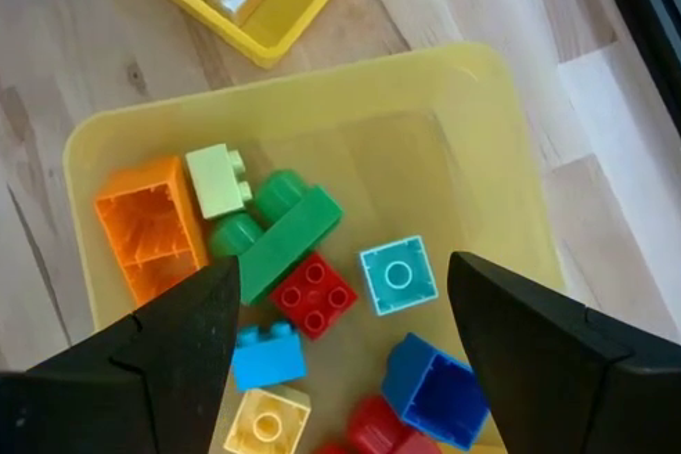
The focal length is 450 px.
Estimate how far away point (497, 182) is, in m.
0.252
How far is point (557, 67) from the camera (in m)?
0.261
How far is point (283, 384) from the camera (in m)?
0.234
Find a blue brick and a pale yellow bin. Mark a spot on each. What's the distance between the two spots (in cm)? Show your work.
Blue brick: pixel (432, 392), depth ≈ 19.6 cm
Pale yellow bin: pixel (395, 128), depth ≈ 25.2 cm
Offset across the image ≈ 12.5 cm
Depth offset = 25.2 − 19.6 = 5.6 cm
Straight-line distance = √(offset across the image² + depth offset²) = √(12.5² + 5.6²) = 13.7 cm
